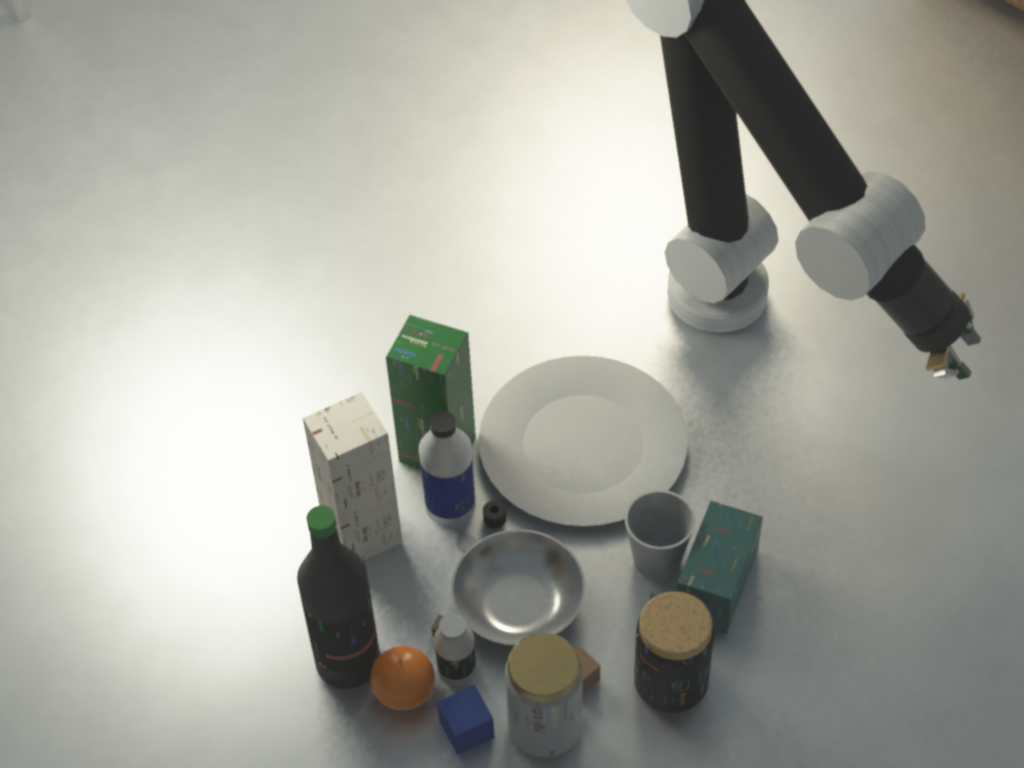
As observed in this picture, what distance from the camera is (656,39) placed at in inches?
111.80

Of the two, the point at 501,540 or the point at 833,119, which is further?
the point at 833,119

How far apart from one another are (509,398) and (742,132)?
575mm

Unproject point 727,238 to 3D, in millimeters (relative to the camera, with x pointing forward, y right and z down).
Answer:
(2405, 269, -182)

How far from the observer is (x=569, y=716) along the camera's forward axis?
208.3 centimetres

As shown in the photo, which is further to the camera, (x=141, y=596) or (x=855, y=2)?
(x=855, y=2)

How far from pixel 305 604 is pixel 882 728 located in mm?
660

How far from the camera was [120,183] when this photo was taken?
8.833 ft

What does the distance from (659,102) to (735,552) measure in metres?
0.813

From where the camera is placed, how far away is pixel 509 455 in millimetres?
2383

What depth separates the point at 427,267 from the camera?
258.4cm

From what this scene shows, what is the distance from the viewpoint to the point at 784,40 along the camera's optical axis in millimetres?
2831

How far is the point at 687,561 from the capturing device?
86.81 inches

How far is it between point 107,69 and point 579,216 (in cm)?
75.3

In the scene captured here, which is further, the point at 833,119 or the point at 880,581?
the point at 833,119

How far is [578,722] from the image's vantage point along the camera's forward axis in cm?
212.1

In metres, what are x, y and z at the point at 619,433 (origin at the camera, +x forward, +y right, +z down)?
(2.406, 0.134, 0.062)
